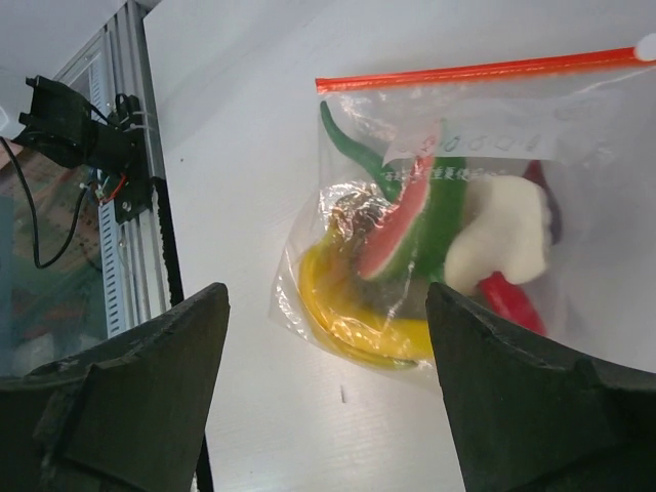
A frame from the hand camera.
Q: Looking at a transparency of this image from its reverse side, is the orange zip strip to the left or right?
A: left
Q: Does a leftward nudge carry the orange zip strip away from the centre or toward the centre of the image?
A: toward the centre
